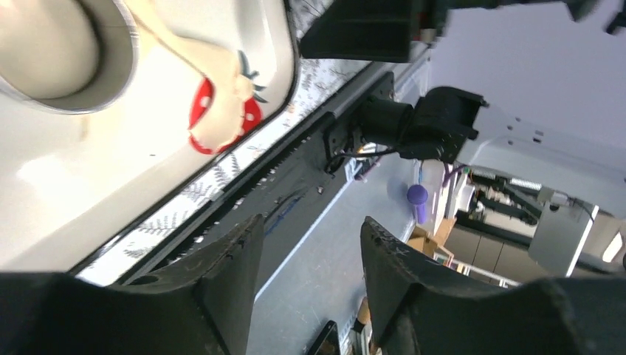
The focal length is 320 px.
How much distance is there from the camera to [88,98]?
154 mm

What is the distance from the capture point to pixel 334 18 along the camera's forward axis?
0.676ft

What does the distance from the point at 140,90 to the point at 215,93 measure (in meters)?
0.057

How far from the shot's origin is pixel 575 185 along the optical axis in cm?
33.4

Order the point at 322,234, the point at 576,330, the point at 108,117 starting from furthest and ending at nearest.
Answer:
the point at 322,234, the point at 108,117, the point at 576,330

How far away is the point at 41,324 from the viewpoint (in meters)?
0.033

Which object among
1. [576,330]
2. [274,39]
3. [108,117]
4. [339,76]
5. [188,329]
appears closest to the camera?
[576,330]

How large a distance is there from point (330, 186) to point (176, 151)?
0.243 meters

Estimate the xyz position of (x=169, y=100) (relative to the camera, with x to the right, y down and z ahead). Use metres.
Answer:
(-0.097, -0.053, 0.211)

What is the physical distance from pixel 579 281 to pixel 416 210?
2.777 ft

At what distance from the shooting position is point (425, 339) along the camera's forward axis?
2.43 inches

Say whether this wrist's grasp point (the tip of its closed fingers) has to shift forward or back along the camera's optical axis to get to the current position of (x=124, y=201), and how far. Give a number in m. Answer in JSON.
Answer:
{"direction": "forward", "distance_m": 0.054}

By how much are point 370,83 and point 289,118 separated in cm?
17.3

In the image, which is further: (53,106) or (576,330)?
(53,106)

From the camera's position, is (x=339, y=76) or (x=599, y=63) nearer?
(x=339, y=76)

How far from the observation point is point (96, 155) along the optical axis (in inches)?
7.17

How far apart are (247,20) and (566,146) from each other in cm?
34.6

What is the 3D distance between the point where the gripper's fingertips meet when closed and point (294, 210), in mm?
229

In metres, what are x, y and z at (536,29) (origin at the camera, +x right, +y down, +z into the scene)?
(0.382, -0.259, 0.540)

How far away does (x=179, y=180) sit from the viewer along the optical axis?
23.4 centimetres

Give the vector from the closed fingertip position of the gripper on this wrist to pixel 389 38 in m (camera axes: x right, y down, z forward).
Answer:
(0.050, -0.109, 0.052)

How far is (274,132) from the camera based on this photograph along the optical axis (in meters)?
0.316

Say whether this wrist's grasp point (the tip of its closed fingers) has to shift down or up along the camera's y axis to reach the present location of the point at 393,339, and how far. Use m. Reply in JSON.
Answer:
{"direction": "down", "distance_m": 0.024}

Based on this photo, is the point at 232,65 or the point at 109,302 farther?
the point at 232,65

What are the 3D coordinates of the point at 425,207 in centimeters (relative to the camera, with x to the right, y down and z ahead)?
(30.5, 7.3, 87.1)

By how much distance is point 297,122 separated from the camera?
0.342m

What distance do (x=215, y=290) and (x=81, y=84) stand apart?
0.153 meters
